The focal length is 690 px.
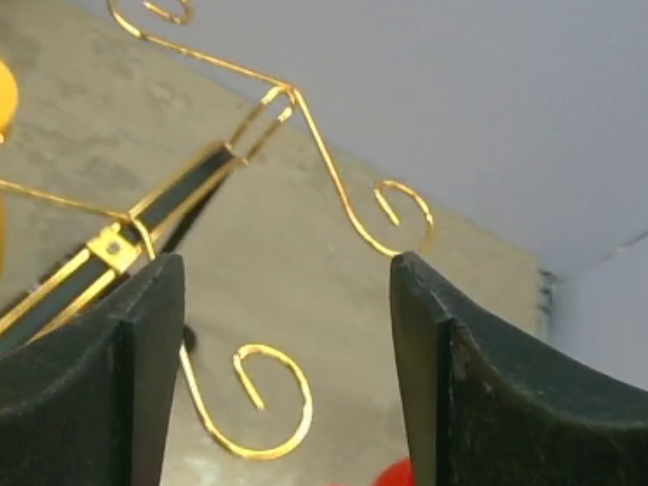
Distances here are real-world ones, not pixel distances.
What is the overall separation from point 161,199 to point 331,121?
0.495 m

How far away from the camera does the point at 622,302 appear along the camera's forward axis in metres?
0.830

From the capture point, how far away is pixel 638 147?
2.505 ft

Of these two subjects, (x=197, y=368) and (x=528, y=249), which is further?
(x=528, y=249)

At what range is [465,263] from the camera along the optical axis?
2.846 feet

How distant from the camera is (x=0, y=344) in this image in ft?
0.934

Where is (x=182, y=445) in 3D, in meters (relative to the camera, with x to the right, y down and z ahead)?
(-0.121, 0.171, 0.589)

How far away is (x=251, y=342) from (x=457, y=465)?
1.922ft

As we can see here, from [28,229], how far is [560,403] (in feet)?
2.011

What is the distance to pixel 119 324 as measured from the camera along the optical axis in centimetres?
10.2

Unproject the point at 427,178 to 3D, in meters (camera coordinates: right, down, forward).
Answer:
(0.130, -0.082, 0.865)

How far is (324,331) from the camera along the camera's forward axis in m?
0.715

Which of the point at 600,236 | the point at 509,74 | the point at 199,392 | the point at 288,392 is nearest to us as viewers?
the point at 199,392

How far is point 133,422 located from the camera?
0.097 meters

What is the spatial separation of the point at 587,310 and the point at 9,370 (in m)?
0.875

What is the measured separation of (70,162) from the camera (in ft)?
2.180

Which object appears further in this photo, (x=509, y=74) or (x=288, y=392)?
(x=509, y=74)

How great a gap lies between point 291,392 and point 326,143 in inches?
12.95

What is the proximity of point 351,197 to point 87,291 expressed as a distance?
539 millimetres

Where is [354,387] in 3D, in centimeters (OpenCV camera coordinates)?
(3.0, 14.4, 70.0)

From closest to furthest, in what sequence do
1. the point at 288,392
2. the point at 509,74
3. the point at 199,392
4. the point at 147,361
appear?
the point at 147,361, the point at 199,392, the point at 288,392, the point at 509,74

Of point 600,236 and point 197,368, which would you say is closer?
point 197,368

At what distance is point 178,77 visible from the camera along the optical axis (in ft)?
2.578
